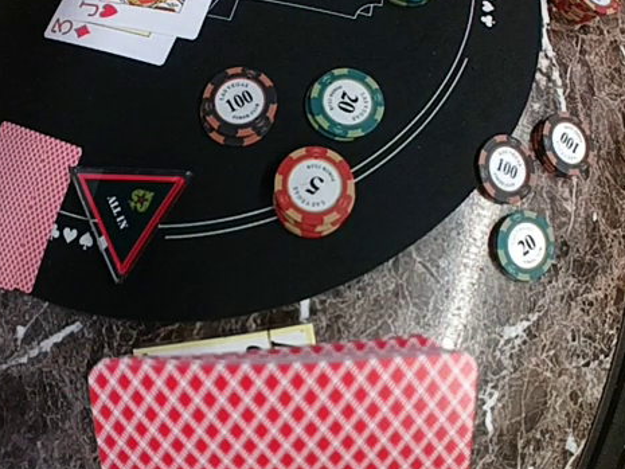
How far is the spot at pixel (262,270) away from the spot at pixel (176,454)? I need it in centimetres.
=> about 17.1 centimetres
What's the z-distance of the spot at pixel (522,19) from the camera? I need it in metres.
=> about 0.260 metres
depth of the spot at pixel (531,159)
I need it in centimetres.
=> about 25.0 centimetres
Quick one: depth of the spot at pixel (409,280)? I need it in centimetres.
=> about 24.3 centimetres
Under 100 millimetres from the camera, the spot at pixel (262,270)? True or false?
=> false
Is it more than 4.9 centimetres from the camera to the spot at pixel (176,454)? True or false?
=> true
